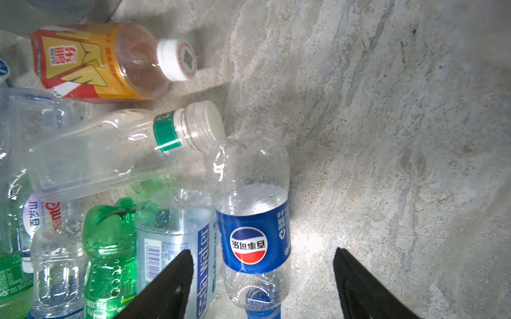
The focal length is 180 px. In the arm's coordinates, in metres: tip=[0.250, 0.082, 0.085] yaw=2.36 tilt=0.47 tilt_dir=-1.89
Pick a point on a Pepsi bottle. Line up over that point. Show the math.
Pepsi bottle: at (250, 193)
Where the gripper would land: (268, 235)
Offset right in the picture ≈ -0.013 m
Offset up in the picture ≈ 0.026 m
Picture right, in the arm's axes = (cos(yaw), sin(yaw)) = (cos(2.36), sin(2.36)) = (-0.710, 0.704)
Picture up, in the arm's axes = (-sin(yaw), cos(yaw)) = (-0.704, -0.710)
Move = offset right · picture right + offset up · picture up = -0.013 · (-0.710, 0.704) + 0.026 · (-0.704, -0.710) = (-0.009, -0.028) m
New position = tip + move = (0.250, 0.082) + (-0.009, -0.028) = (0.241, 0.054) m
Distance to move = √((-0.009)² + (-0.028)²) = 0.029 m
Already lined up (within 0.02 m)? 0.029 ≥ 0.02, so no
